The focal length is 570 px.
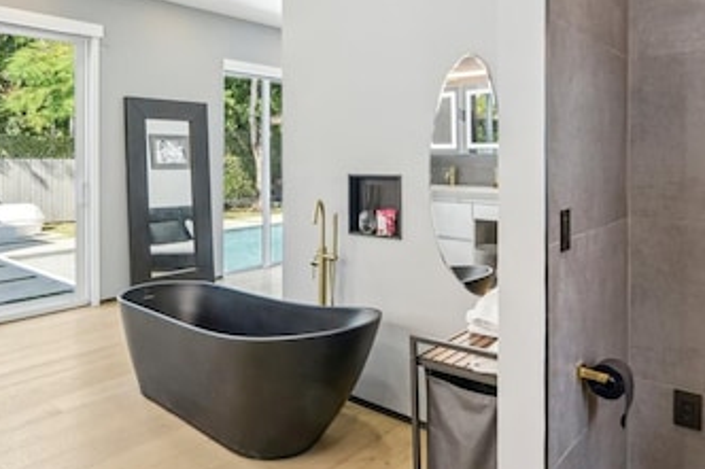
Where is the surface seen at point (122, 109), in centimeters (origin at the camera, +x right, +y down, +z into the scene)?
(-213, -116, 494)

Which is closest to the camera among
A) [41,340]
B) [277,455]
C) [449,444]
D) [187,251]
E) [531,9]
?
[531,9]

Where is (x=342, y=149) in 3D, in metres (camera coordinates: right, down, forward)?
(-0.07, -0.49, 3.18)

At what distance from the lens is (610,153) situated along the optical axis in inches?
83.5

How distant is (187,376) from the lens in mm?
2795

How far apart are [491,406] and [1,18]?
439 cm

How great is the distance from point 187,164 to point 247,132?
1038 mm

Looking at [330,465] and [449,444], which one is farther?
[330,465]

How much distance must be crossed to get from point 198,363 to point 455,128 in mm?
1644

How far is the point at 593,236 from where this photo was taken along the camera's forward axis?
1973 mm

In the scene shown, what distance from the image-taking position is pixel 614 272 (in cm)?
221

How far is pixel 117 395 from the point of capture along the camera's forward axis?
3.22 meters

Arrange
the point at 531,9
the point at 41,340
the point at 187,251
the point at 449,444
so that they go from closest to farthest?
the point at 531,9
the point at 449,444
the point at 41,340
the point at 187,251

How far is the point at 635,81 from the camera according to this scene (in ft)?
7.41

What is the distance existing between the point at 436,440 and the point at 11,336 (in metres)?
3.46

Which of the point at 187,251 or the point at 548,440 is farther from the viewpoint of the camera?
the point at 187,251

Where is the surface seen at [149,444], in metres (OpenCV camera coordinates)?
(-0.97, 0.97, 2.72)

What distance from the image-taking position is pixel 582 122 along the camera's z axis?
1.83 metres

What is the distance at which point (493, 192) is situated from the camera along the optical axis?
2.65 m

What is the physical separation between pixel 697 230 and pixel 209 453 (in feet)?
7.17

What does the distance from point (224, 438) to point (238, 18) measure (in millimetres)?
4676

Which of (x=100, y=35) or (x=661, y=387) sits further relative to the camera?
(x=100, y=35)

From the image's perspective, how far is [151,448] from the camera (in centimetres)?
268
